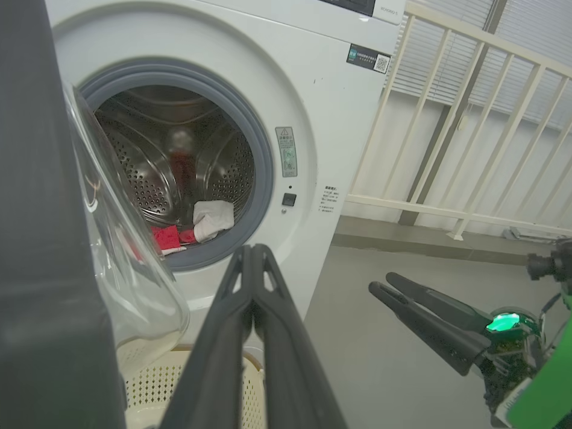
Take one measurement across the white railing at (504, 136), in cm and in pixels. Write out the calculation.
Physical size ≈ 85.3 cm
Opposite edges: (475, 221), (534, 52)
Size in the image = sqrt((534 - 475)^2 + (221 - 52)^2) = 179 px
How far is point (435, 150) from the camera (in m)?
1.60
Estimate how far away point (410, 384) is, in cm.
81.2
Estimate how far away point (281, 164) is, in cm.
47.9
